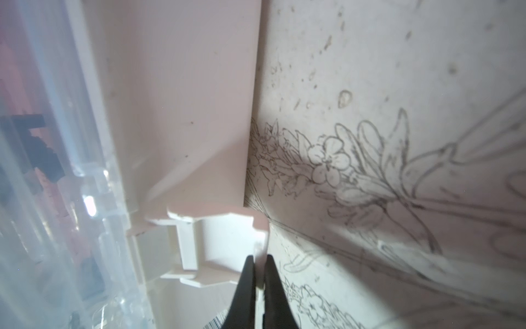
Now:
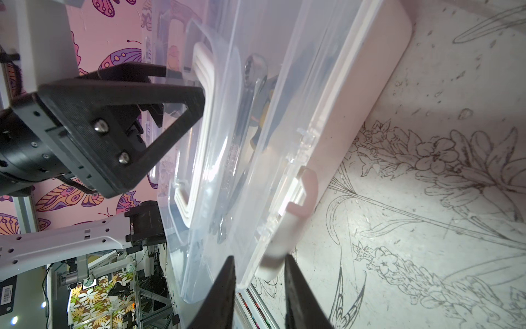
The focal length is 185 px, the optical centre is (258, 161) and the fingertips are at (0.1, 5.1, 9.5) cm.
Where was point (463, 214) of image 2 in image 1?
[372, 242]
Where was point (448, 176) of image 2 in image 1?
[345, 189]
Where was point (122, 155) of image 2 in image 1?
out of view
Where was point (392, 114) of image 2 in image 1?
[277, 112]
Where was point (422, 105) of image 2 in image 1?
[301, 95]
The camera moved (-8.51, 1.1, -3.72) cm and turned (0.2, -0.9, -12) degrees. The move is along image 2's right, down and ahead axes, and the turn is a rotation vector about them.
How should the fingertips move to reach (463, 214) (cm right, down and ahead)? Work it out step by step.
Match in image 1: (372, 242)
Lens distortion: small
With the camera's turn undone = (372, 242) rotated by (-0.2, 0.9, 12) degrees = (357, 266)
Disparity in x = 357 - 463 = -106 px
Pixels from centre = 357 - 258 = 99 px
Depth = (focal length * move right - pixels from centre * move ahead) / disparity = (185 * (-8.51) - 99 * (-3.72)) / (-106) = (-1574.35 - (-368.28)) / (-106) = -1206.07 / (-106) = 11.4 cm
Right of the camera: about 12.6 cm
Down from the camera: about 3.0 cm
Offset = (right, down, depth) - fingertips = (12.6, 3.0, 11.4) - (0.1, 5.1, 9.5) = (12.5, -2.1, 1.9) cm
Would closing now pinch that exact spot? no
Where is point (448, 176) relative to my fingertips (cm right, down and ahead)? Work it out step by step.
Match in image 1: (345, 189)
Lens distortion: small
With the camera's turn undone = (345, 189) rotated by (-0.2, 0.9, 12) degrees = (341, 208)
Disparity in x = 341 - 448 = -107 px
Pixels from centre = 341 - 258 = 83 px
Depth = (focal length * move right - pixels from centre * move ahead) / disparity = (185 * (-8.51) - 83 * (-3.72)) / (-107) = (-1574.35 - (-308.76)) / (-107) = -1265.59 / (-107) = 11.8 cm
Right of the camera = (x - centre x) * depth / focal length = (448 - 258) * 11.8 / 185 = 12.1 cm
Down from the camera = (y - centre y) * depth / focal length = (176 - 161) * 11.8 / 185 = 1.0 cm
Offset = (right, down, depth) - fingertips = (12.1, 1.0, 11.8) - (0.1, 5.1, 9.5) = (12.0, -4.1, 2.3) cm
Would closing now pinch that exact spot? no
